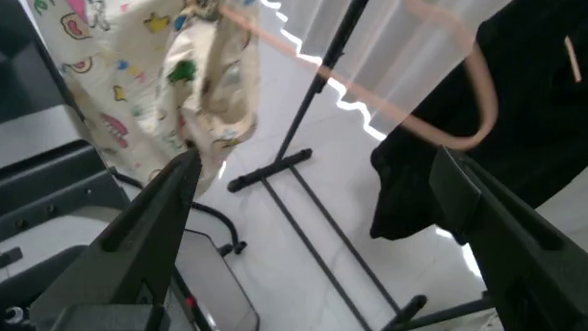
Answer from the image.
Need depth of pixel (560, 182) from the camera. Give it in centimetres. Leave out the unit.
40.4
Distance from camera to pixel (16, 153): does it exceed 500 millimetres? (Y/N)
N
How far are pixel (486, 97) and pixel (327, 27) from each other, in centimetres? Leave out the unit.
130.7
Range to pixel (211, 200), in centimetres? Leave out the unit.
112.2
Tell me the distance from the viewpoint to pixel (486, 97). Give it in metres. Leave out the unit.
0.573
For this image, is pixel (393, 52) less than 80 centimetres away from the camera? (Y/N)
N
